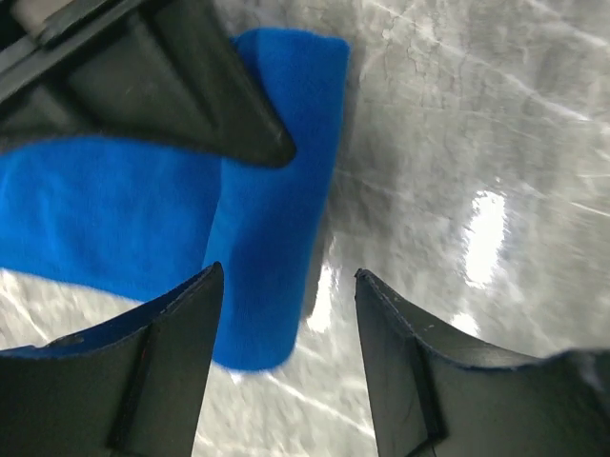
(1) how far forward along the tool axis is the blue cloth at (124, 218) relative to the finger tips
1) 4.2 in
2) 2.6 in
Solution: 2
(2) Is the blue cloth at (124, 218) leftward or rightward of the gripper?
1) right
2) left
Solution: 2
